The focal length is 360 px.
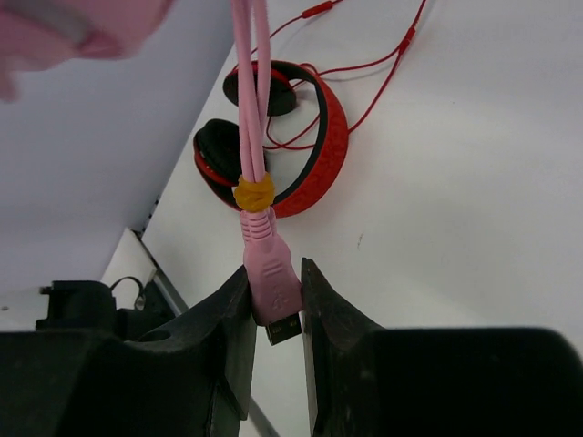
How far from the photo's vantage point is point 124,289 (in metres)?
0.620

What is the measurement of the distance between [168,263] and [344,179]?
0.323 metres

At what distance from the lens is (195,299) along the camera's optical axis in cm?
46.5

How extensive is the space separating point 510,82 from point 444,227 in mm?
117

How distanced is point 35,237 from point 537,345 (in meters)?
0.751

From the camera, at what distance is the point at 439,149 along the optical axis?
0.939 ft

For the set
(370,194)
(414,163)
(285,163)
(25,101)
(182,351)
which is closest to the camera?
(182,351)

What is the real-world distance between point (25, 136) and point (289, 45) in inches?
17.02

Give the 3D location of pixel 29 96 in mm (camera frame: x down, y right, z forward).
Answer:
(-189, -402, 542)

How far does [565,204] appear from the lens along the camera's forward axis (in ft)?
0.710

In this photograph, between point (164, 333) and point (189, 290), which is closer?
point (164, 333)

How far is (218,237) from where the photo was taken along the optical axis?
1.541 feet

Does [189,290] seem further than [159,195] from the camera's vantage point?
No

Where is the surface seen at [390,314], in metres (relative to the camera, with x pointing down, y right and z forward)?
(0.071, 0.074, 0.274)

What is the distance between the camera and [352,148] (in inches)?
13.87

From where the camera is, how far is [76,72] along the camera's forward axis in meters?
0.562

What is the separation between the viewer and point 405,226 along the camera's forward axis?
0.287 metres
